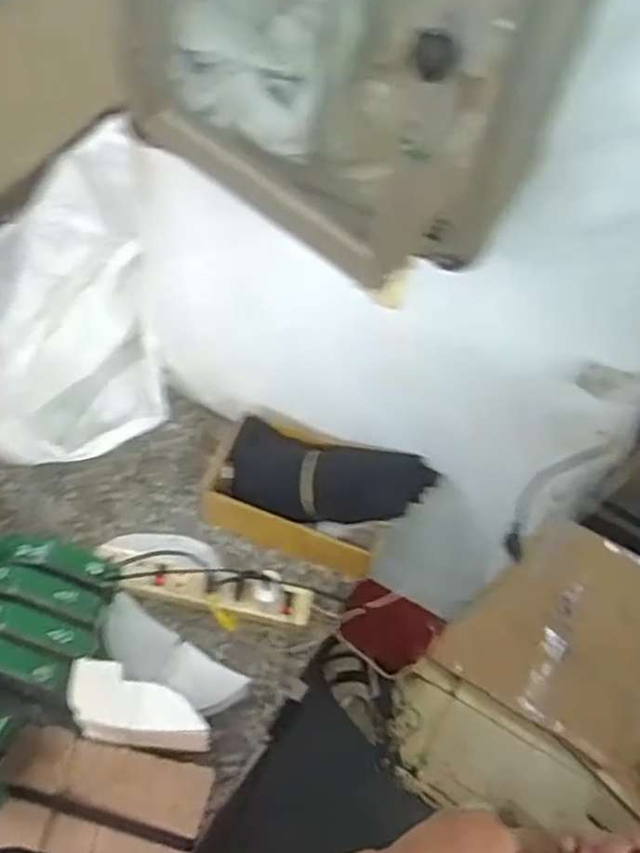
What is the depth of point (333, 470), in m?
0.955
